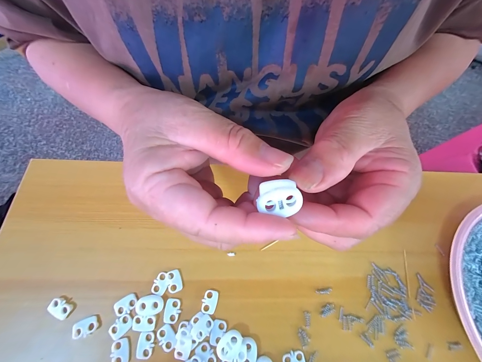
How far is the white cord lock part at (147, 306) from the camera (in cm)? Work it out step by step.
Endpoints: (135, 305), (163, 305)
True size ≈ 2.4 cm
Size in pixels = 163 - 135 = 28 px
Focal length ≈ 200 px
Depth = focal length * true size / size in pixels = 200 * 2.4 / 28 = 17.1 cm
